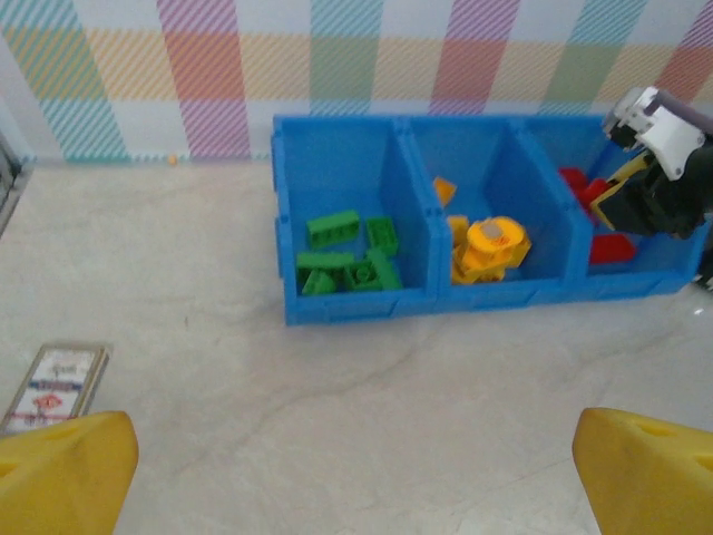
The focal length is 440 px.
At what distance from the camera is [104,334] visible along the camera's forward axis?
44.4 centimetres

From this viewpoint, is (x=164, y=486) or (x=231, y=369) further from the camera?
(x=231, y=369)

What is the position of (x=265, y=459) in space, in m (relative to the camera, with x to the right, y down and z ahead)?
(-0.075, 0.168, 0.384)

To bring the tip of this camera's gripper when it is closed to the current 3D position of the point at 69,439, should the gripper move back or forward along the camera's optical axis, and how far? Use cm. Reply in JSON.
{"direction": "back", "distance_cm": 1.7}

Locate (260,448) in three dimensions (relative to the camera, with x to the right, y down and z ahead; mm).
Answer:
(-81, 160, 389)

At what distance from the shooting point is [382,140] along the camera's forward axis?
0.533 meters

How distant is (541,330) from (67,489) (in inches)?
19.61

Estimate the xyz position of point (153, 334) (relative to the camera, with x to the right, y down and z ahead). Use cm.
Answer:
(-20.3, 6.8, 44.9)

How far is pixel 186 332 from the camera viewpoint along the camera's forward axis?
1.490 ft

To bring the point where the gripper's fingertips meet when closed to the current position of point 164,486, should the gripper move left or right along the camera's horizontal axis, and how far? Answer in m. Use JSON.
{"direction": "left", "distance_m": 0.157}

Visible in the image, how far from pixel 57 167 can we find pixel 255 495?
527 millimetres

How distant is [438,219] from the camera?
432mm

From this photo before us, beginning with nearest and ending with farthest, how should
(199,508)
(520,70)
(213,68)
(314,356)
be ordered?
(199,508), (314,356), (213,68), (520,70)

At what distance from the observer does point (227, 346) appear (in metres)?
0.449

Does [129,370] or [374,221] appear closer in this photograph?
[129,370]

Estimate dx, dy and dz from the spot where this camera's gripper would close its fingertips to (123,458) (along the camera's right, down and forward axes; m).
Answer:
(-0.047, 0.004, -0.004)

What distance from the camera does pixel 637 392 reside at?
0.456 meters

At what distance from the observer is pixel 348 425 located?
1.342 feet

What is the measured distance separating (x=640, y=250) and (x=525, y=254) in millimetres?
161

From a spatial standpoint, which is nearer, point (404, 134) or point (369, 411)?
point (369, 411)

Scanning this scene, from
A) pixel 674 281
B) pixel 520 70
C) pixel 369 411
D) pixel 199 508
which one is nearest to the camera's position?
pixel 199 508

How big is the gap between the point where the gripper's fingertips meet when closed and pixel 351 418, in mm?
338

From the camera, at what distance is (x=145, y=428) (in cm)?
39.1

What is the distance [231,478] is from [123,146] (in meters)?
0.487

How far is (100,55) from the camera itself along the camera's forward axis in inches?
20.63

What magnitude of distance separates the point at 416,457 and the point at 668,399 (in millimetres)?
283

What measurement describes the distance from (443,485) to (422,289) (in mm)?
180
